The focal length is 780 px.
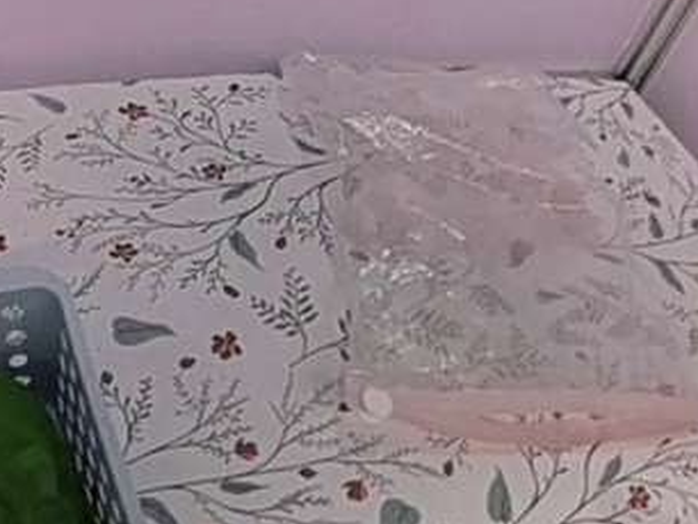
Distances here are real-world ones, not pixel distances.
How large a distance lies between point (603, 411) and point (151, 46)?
0.390 m

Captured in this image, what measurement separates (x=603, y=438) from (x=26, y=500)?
0.315m

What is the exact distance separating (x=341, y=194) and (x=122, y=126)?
15.0 centimetres

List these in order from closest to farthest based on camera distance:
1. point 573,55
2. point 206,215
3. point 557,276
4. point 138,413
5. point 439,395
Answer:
1. point 138,413
2. point 439,395
3. point 206,215
4. point 557,276
5. point 573,55

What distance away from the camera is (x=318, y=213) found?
48.4 cm

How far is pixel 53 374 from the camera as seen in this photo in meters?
0.315

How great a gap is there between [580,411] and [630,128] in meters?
0.348

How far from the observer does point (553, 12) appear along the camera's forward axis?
0.679 metres

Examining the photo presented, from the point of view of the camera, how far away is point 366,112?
1.865 feet

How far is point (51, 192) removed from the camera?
1.425ft

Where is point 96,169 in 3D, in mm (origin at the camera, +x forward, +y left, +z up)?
(455, 153, 57)

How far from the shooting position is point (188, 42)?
54.3 cm

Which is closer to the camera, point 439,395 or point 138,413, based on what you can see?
point 138,413

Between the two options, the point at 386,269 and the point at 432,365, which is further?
the point at 386,269

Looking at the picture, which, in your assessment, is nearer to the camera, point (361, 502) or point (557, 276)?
point (361, 502)

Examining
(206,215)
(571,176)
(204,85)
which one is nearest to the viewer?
(206,215)

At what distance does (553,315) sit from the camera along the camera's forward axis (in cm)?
48.3

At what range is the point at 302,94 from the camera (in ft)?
1.846

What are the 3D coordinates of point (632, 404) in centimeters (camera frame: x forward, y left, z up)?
(44.9, -17.4, -8.6)

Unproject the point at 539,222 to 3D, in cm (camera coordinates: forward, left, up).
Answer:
(54.2, -13.5, 2.9)

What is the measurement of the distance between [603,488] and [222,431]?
209 millimetres

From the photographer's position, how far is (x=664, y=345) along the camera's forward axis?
1.622 ft

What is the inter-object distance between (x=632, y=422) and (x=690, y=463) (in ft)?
0.149
